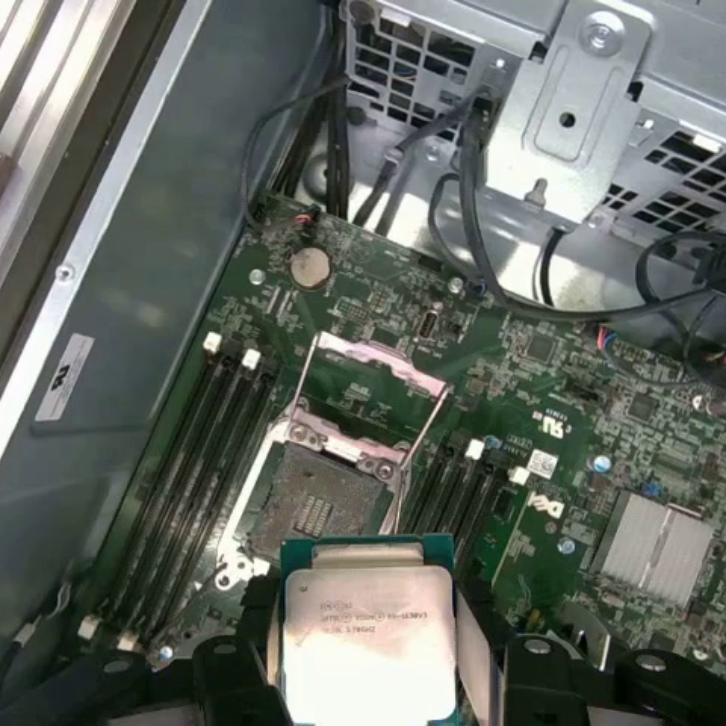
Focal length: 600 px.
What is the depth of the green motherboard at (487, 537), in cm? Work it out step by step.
Physical size ≈ 29.8 cm
Opposite edges: (168, 401), (724, 639)
Apparent size = √((724 - 168)² + (639 - 401)²) = 605 px
Distance from the camera = focal length · physical size / apparent size = 600 · 29.8 / 605 = 29.6 cm
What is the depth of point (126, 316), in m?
0.219
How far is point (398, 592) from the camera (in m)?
0.153
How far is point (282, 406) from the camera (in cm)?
30.1
